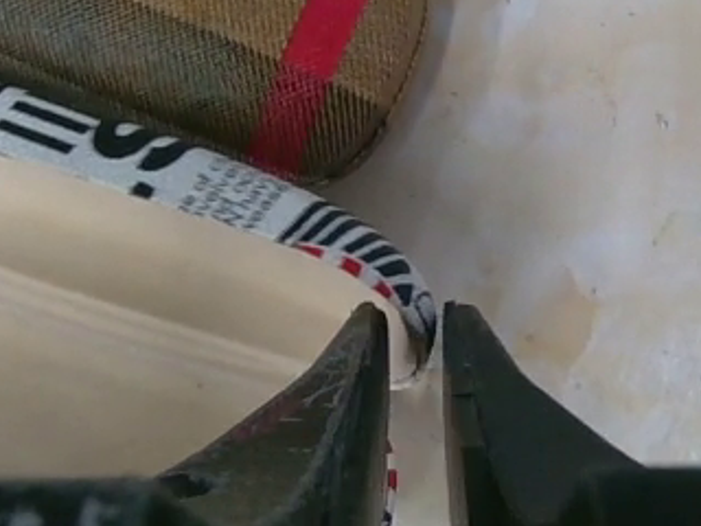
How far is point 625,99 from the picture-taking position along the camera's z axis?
0.557 ft

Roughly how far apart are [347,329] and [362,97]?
4.8 cm

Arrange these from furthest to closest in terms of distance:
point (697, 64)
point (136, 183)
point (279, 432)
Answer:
point (697, 64) → point (136, 183) → point (279, 432)

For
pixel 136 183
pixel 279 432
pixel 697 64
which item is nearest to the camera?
pixel 279 432

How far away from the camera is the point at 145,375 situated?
192mm

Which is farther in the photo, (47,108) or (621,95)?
(621,95)

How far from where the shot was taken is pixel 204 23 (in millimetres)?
153

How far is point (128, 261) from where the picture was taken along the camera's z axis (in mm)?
185

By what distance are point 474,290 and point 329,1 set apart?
0.07 meters

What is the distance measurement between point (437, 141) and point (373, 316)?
5.6 cm

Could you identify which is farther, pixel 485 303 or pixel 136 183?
pixel 485 303

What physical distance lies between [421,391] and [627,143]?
67 millimetres

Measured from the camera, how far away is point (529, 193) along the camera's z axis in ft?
0.58

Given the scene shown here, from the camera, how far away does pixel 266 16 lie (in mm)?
153

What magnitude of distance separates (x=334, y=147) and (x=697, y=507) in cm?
13.3

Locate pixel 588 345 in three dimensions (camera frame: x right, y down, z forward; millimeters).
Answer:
(49, 17, 174)

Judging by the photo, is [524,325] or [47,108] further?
[524,325]

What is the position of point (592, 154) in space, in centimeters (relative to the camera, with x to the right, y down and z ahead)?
(5.0, -2.2, 17.2)

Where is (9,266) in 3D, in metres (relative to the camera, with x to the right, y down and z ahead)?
(-0.072, 0.000, 0.192)

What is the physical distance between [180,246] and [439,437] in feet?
0.22

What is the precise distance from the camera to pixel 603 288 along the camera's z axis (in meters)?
0.17

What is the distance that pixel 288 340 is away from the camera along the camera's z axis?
180mm

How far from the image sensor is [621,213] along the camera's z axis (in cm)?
17.1
